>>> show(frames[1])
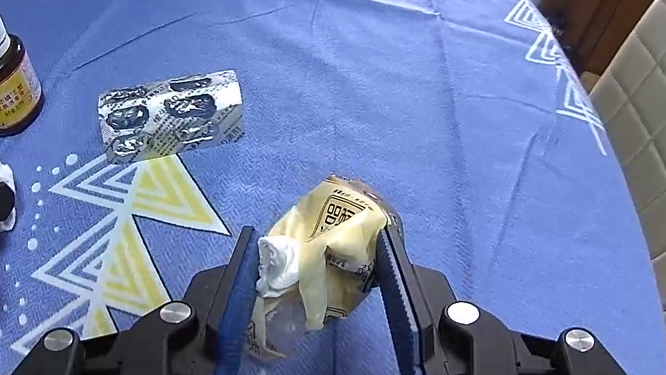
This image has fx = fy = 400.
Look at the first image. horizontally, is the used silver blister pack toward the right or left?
Left
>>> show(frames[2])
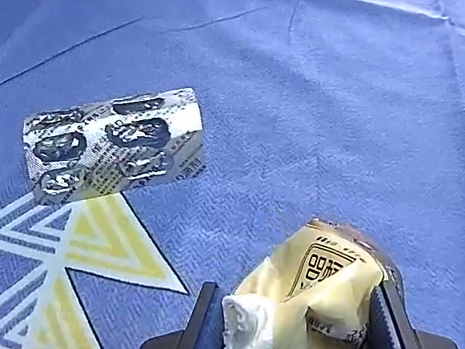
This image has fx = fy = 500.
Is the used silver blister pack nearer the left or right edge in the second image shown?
Left
